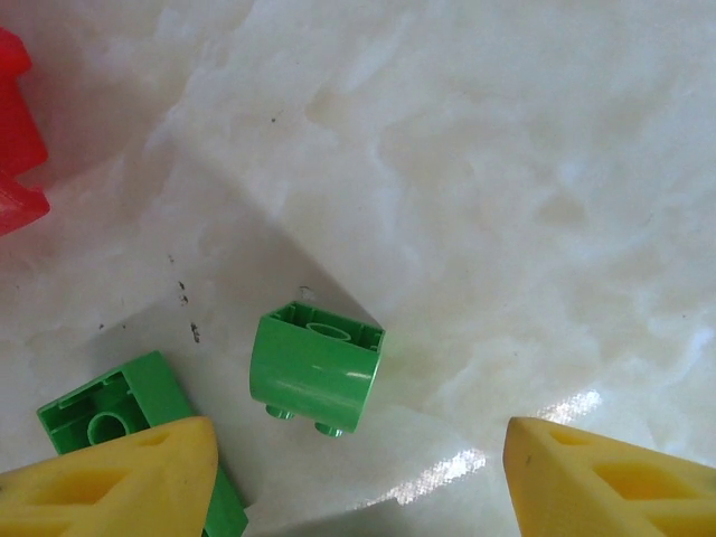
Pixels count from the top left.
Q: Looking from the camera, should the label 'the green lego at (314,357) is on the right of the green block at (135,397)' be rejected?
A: no
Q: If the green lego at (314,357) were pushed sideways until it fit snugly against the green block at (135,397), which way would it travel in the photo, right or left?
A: left
